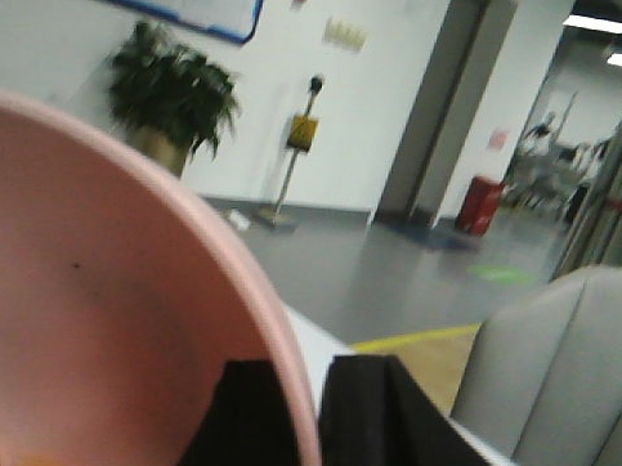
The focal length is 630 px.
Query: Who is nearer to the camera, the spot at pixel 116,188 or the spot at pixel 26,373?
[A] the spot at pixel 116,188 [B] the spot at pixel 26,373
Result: A
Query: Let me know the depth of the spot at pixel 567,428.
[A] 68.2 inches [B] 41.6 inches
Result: B
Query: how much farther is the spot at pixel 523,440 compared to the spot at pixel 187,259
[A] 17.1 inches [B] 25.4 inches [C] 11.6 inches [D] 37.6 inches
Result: D
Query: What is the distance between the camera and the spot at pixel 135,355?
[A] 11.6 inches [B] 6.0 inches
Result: B
